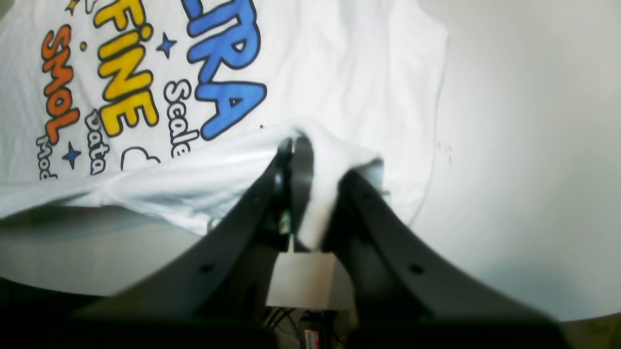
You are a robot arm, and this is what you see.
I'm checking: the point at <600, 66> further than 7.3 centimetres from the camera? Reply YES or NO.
YES

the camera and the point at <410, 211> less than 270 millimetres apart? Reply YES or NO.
YES

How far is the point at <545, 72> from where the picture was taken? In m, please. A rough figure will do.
about 0.19 metres

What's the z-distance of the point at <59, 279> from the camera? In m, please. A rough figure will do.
about 0.33 metres

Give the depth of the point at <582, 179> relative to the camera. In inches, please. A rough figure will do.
about 7 inches

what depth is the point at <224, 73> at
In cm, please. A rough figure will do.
about 25 centimetres

